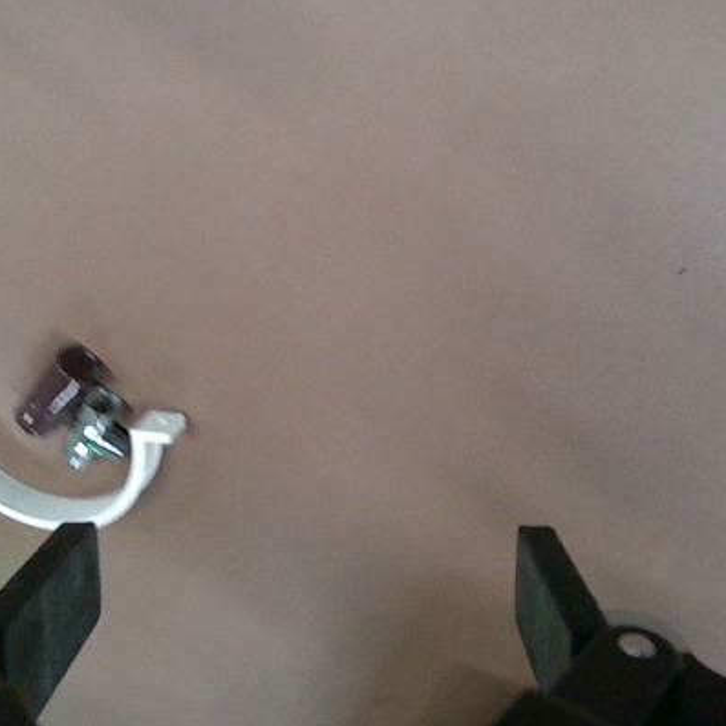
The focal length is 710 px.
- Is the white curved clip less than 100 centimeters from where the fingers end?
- Yes
